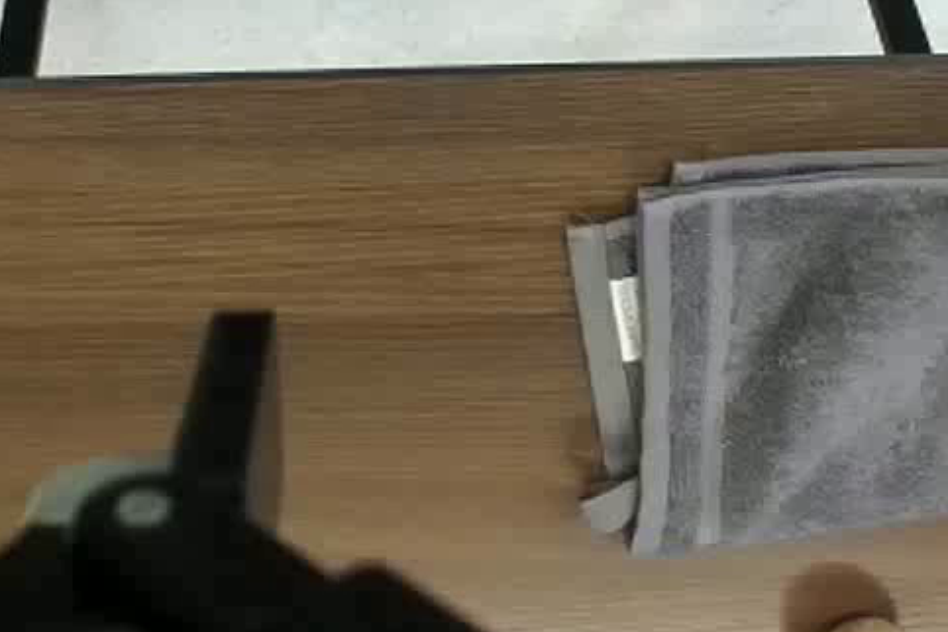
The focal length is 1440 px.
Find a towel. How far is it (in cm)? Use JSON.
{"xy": [848, 354], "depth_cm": 59.8}
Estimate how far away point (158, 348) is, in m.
0.628
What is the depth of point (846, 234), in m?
0.592
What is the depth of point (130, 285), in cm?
61.8
